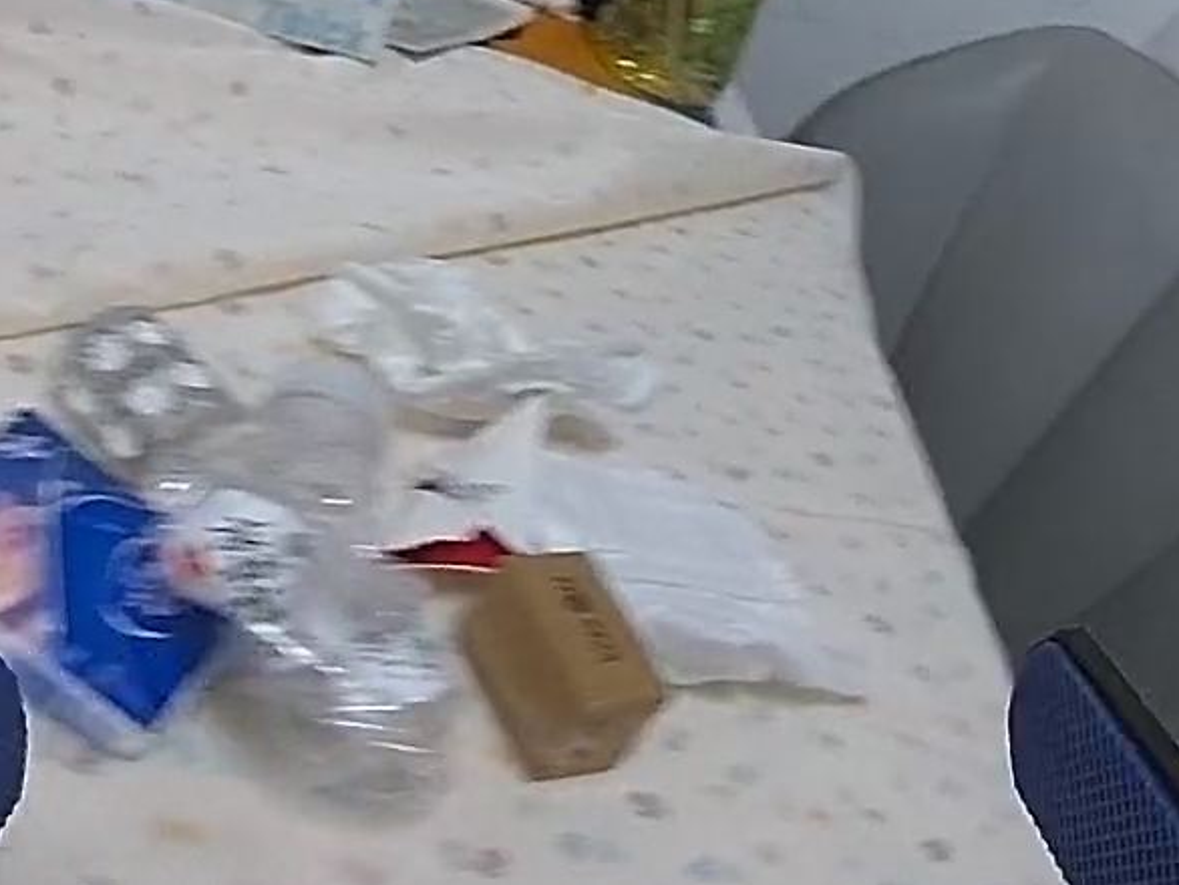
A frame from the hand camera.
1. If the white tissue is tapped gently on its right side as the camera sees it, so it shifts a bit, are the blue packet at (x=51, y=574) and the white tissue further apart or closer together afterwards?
Closer together
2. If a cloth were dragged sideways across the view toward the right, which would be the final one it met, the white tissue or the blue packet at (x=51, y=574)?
The white tissue
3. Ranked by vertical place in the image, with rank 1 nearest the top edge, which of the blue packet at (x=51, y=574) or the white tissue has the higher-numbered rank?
The blue packet
